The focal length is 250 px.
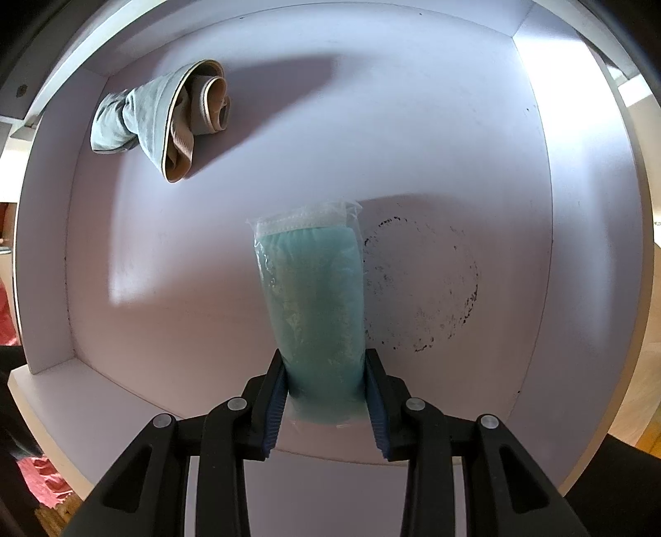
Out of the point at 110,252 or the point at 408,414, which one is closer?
the point at 408,414

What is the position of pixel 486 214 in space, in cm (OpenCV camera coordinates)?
(7.7, -3.4, 10.0)

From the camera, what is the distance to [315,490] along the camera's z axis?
132 millimetres

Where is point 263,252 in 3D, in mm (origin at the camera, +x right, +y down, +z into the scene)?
(-22, -12, 88)

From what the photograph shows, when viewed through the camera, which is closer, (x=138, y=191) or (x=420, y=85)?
(x=420, y=85)

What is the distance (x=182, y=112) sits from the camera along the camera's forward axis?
0.290 ft

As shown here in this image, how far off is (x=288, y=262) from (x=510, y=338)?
11.6cm

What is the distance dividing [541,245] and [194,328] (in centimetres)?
19.5

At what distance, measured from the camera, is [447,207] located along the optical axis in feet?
0.335

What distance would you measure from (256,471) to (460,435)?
14.6 cm

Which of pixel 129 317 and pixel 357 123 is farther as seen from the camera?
pixel 129 317

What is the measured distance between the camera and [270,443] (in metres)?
0.068

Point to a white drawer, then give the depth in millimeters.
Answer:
[496, 165], 95 millimeters

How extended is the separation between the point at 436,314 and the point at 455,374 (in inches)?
1.38

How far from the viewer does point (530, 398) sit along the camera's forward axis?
4.21 inches

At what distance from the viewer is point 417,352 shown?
113mm

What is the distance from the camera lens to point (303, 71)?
101mm

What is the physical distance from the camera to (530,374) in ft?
0.344

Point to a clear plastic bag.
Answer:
(316, 289)
